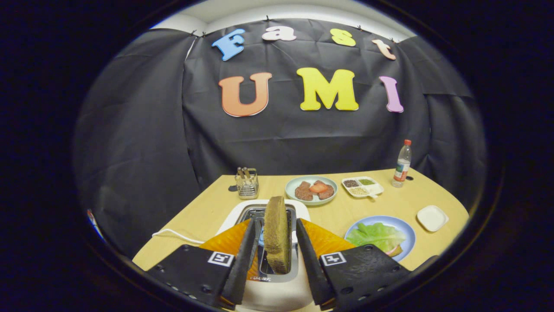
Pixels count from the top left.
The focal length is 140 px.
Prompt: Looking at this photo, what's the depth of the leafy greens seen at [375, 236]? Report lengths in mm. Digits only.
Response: 220

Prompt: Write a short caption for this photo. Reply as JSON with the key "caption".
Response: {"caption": "A gripper holding a slice of bread above a table set with food"}

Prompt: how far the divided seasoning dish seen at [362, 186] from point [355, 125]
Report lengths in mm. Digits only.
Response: 434

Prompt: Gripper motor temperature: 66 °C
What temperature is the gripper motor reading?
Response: The gripper motor is reading 66 °C.

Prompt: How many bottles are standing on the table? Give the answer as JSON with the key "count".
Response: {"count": 1}

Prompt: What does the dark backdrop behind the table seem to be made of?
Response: It seems to be made of fabric.

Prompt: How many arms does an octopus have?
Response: An octopus has eight arms.

